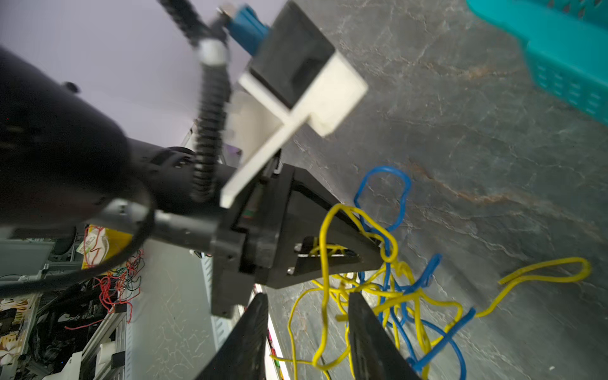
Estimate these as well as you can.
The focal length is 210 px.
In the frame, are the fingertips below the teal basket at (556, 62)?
Yes
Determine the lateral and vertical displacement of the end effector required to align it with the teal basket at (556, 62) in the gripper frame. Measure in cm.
Right: 10.8 centimetres and up: 9.0 centimetres
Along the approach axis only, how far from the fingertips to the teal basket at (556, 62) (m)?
0.041 metres
